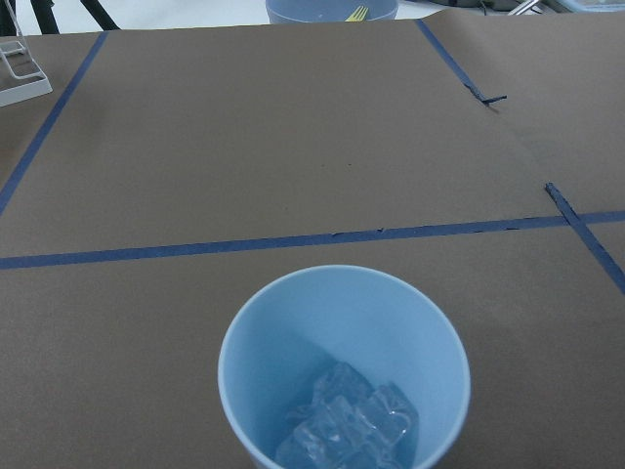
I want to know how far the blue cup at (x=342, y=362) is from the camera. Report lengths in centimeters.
That's 19.4 centimeters.
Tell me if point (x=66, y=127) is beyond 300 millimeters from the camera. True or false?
true
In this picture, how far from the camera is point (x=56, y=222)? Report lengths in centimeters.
Estimated at 31.4 centimeters.
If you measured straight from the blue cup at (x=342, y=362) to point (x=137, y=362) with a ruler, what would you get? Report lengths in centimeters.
Somewhere around 11.3 centimeters.
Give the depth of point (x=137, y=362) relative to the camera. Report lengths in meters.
0.236 meters.
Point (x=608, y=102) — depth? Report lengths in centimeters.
That's 43.5 centimeters.
